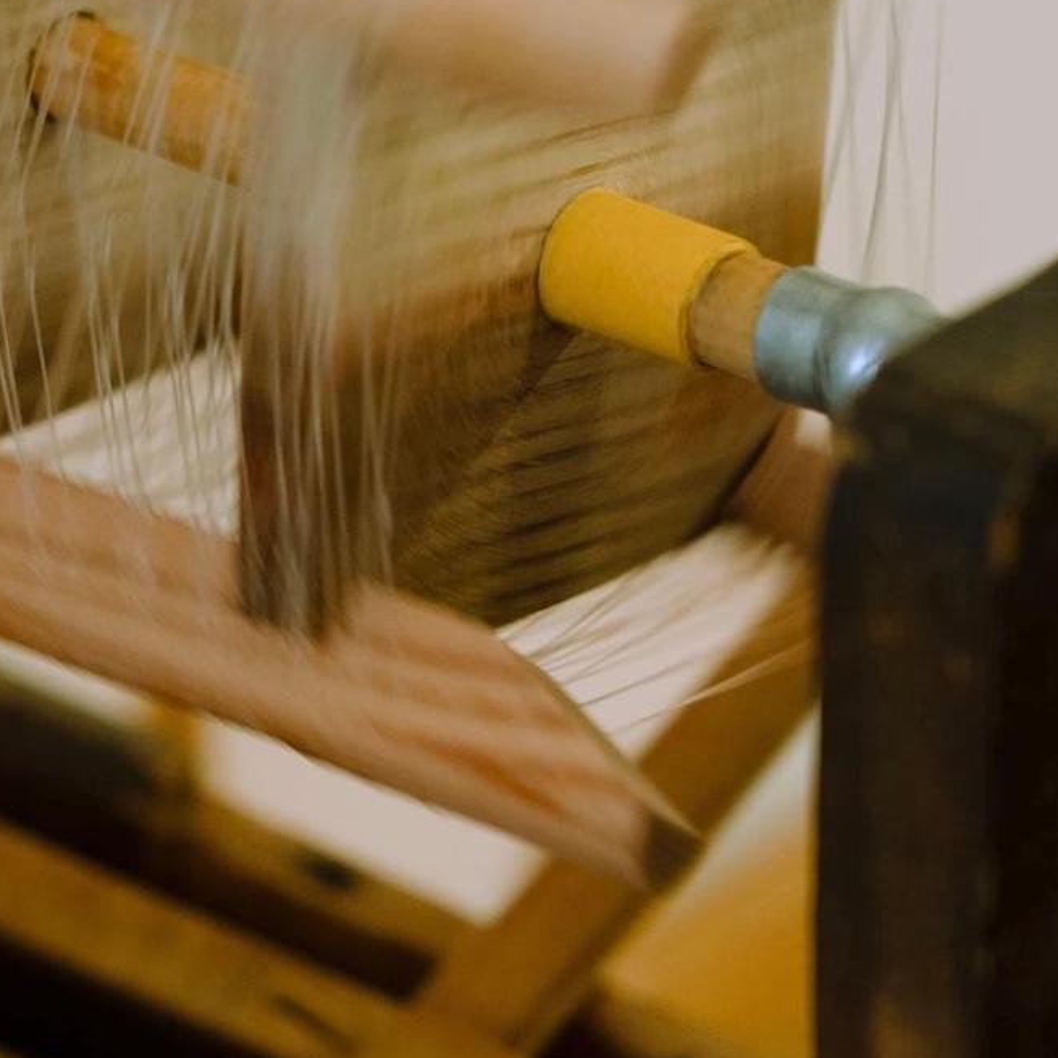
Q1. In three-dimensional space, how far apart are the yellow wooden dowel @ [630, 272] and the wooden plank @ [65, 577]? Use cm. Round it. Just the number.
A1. 14

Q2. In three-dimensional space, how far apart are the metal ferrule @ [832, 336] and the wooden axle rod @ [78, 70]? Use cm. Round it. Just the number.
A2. 19

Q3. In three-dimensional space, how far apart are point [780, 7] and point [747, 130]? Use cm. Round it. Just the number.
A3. 3

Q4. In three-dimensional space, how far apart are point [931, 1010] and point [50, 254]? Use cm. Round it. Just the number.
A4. 30

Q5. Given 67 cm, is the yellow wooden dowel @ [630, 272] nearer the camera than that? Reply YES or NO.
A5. NO.

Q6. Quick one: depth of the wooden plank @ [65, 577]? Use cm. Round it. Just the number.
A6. 100

